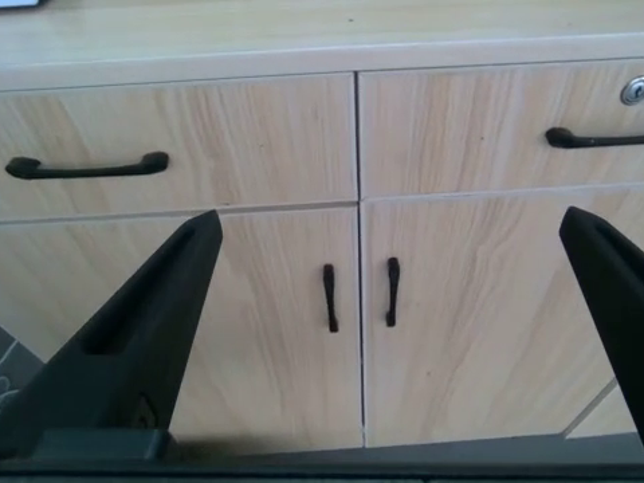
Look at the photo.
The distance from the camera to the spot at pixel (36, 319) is 623mm.
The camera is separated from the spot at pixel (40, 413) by 67mm.
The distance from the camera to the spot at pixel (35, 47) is 348mm.
